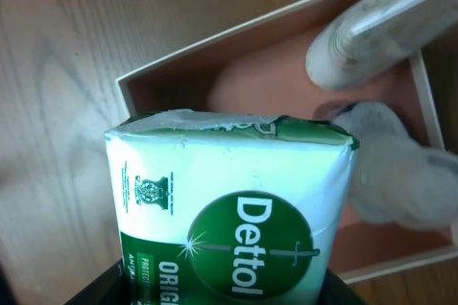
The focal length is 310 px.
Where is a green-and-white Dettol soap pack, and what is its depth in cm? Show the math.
Location: (230, 181)
Edges: (119, 227), (336, 227)
Size in pixels = 336 - 119 = 217 px
Real size ≈ 4.9 cm
Distance = focal length · real size / size in pixels = 310 · 4.9 / 217 = 7.0 cm
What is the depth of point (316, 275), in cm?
7.1
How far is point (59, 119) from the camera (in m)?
0.322
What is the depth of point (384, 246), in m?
0.248
